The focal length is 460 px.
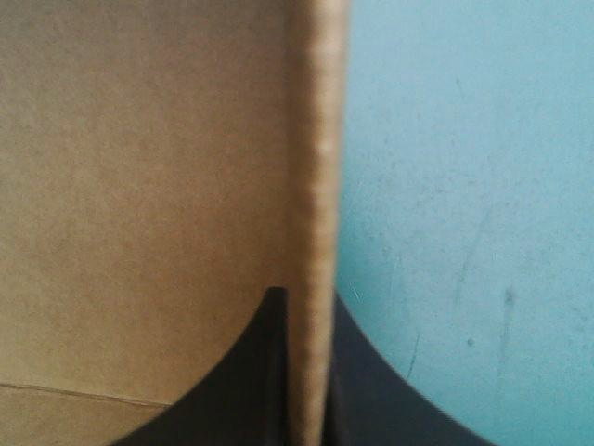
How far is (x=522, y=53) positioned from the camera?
0.317 m

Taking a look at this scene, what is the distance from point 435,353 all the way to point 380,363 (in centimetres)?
23.5

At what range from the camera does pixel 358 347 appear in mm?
90

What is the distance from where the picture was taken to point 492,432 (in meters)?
0.288

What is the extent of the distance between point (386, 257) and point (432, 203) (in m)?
0.047

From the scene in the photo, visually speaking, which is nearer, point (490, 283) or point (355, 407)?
point (355, 407)

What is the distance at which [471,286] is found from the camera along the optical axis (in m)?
0.299

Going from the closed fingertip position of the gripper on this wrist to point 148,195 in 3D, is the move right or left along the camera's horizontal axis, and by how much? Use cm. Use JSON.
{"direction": "left", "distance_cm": 5.1}

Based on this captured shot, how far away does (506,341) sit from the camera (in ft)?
0.962

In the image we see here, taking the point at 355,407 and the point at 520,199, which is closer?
the point at 355,407

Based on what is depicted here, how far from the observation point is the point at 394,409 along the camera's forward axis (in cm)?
6.9

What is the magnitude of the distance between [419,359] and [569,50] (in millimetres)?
231

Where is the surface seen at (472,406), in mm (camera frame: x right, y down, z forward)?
(111, 129, 291)

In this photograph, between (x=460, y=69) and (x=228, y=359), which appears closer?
(x=228, y=359)

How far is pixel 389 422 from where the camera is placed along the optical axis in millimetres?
65

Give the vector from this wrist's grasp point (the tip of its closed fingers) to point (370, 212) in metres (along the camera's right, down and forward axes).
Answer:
(0.050, -0.025, 0.189)

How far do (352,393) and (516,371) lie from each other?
264mm

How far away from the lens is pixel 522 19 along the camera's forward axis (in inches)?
12.62

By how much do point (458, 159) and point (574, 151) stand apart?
0.245 ft

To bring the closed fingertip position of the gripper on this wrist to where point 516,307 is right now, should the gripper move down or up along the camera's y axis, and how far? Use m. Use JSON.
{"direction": "down", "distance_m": 0.035}

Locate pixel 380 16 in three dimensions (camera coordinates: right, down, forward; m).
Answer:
(0.061, -0.132, 0.330)

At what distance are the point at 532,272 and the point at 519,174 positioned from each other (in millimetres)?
64

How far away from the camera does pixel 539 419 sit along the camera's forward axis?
0.286 metres

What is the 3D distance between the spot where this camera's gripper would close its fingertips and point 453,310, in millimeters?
206

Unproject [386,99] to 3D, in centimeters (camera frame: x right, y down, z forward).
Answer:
(6.3, -7.1, 32.1)
